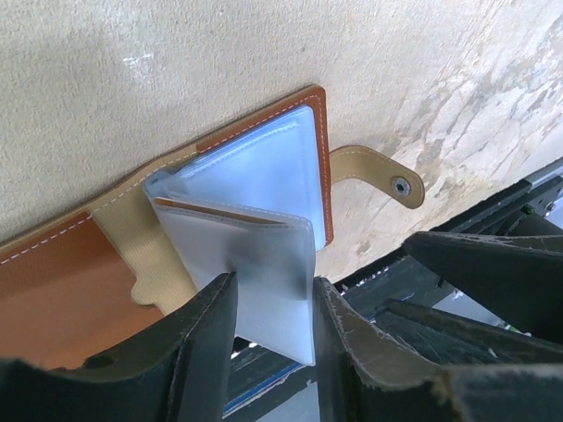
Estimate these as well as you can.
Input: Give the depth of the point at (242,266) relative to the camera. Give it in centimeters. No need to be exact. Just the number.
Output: 14
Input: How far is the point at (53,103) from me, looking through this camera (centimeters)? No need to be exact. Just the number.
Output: 11
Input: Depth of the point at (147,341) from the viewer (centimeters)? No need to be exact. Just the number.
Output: 8
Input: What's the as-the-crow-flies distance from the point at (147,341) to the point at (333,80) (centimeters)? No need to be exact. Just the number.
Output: 13
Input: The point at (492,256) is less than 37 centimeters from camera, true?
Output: Yep
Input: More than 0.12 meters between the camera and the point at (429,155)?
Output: Yep
